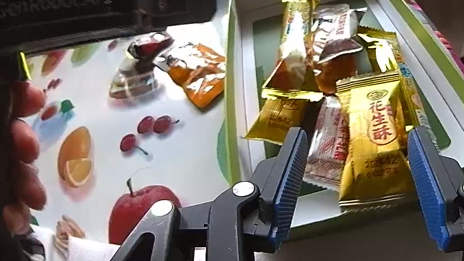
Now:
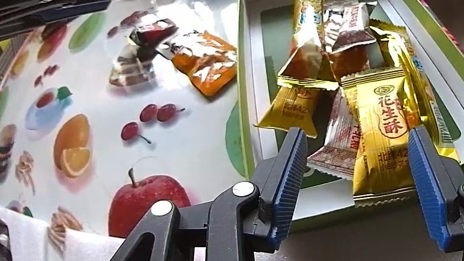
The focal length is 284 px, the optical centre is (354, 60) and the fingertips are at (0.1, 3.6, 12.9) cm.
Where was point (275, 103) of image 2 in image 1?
[261, 115]
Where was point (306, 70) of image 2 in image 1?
[290, 81]
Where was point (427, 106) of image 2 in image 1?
[412, 115]
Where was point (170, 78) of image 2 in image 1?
[166, 90]
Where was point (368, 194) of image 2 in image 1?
[354, 200]
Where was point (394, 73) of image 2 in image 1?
[389, 77]
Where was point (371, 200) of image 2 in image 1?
[357, 206]
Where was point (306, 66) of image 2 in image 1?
[291, 77]
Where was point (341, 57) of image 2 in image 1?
[329, 66]
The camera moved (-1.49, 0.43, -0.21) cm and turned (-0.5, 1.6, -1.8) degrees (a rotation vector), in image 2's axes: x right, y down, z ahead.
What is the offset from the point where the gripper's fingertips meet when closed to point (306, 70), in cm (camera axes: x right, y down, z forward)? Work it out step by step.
In image 1: (290, 81)
Lens distortion: small
With the camera's turn undone = (290, 81) rotated by (0.5, -1.6, 1.8) degrees = (281, 76)
Disparity in x = 281 − 306 = -25 px
Pixels from centre = 281 − 354 = -73 px
Depth = (focal length × move right − pixels from centre × move ahead) / disparity = (284 × (-1.49) − (-73) × (-0.21)) / (-25) = (-423.16 − 15.33) / (-25) = -438.49 / (-25) = 17.5 cm
Right of the camera = (x − centre x) × depth / focal length = (306 − 354) × 17.5 / 284 = -3.0 cm
Down from the camera = (y − centre y) × depth / focal length = (70 − 60) × 17.5 / 284 = 0.6 cm
From the fingertips = (right, down, depth) − fingertips = (-3.0, 0.6, 17.5) − (0.1, 3.6, 12.9) = (-3.1, -3.0, 4.6) cm
Is that point where the fingertips would close? no
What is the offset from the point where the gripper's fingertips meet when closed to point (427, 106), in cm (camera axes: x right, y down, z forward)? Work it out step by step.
In image 1: (412, 115)
Lens distortion: small
With the camera's turn undone = (412, 115) rotated by (0.5, -1.6, 1.8) degrees = (402, 114)
Disparity in x = 402 − 427 = -25 px
Pixels from centre = 402 − 354 = 48 px
Depth = (focal length × move right − pixels from centre × move ahead) / disparity = (284 × (-1.49) − 48 × (-0.21)) / (-25) = (-423.16 − (-10.08)) / (-25) = -413.08 / (-25) = 16.5 cm
Right of the camera ≈ 4.4 cm
Down from the camera ≈ 2.7 cm
From the fingertips = (right, down, depth) − fingertips = (4.4, 2.7, 16.5) − (0.1, 3.6, 12.9) = (4.3, -0.9, 3.6) cm
Is that point where the fingertips would close? no
